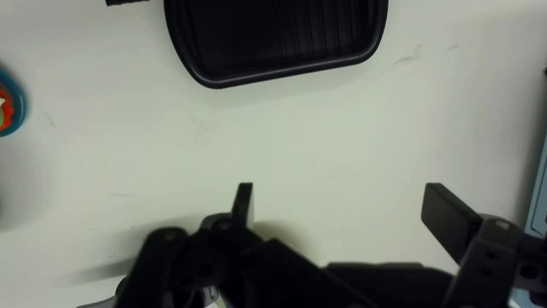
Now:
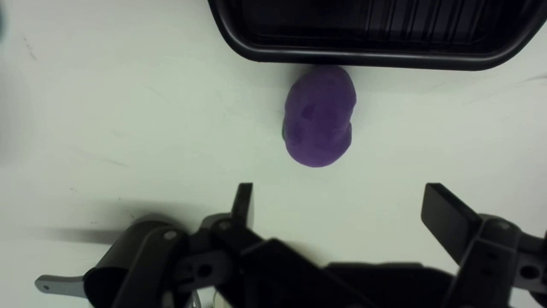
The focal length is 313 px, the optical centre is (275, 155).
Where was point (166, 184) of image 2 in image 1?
[169, 202]
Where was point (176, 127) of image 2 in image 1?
[169, 153]
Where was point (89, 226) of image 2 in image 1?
[108, 260]
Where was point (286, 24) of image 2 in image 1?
[233, 62]
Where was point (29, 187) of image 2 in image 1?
[53, 237]
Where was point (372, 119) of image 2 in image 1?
[308, 112]
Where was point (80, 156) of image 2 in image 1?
[96, 197]
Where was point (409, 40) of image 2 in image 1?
[313, 55]
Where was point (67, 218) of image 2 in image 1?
[88, 258]
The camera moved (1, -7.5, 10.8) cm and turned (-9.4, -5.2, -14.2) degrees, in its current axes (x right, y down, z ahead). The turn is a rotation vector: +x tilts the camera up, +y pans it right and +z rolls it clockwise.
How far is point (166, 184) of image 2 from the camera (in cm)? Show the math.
Same point in image 1: (169, 202)
Lens distortion: small
With the camera's turn undone = (169, 202) rotated by (9.4, 5.2, 14.2) degrees = (198, 127)
Parallax in y = 127 - 184 = -57 px
Pixels from centre = 127 - 155 = -28 px
Depth = (focal length · move down - pixels from centre · move ahead) / parallax = (313 · (-7.5) - (-28) · 10.8) / (-57) = (-2347.5 - (-302.4)) / (-57) = -2045.1 / (-57) = 35.9 cm
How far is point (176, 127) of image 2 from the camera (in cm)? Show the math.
Same point in image 1: (169, 153)
Lens distortion: small
With the camera's turn undone = (169, 153) rotated by (9.4, 5.2, 14.2) degrees = (208, 80)
Parallax in y = 80 - 127 = -47 px
Pixels from centre = 80 - 155 = -75 px
Depth = (focal length · move down - pixels from centre · move ahead) / parallax = (313 · (-7.5) - (-75) · 10.8) / (-47) = (-2347.5 - (-810)) / (-47) = -1537.5 / (-47) = 32.7 cm
